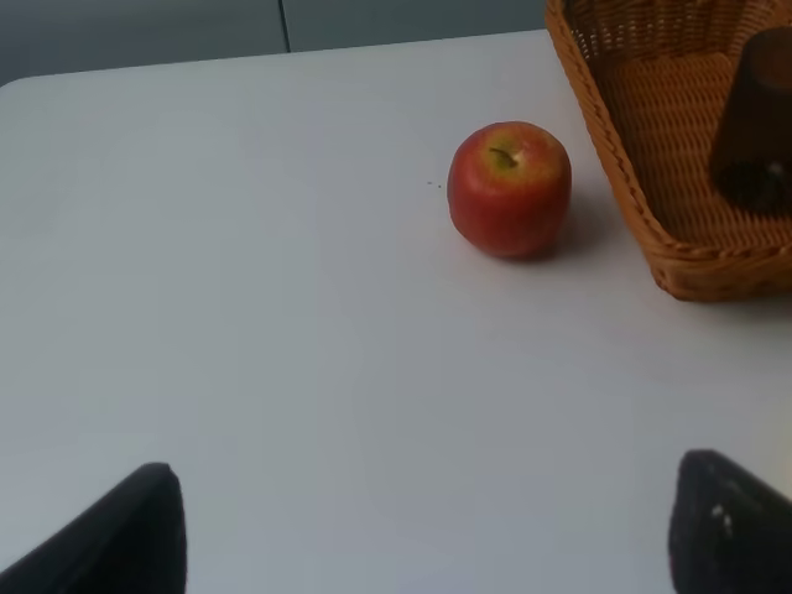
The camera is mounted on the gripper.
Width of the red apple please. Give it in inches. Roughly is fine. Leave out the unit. 3
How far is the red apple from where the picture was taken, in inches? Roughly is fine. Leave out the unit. 18
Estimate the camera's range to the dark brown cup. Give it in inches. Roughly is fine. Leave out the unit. 18
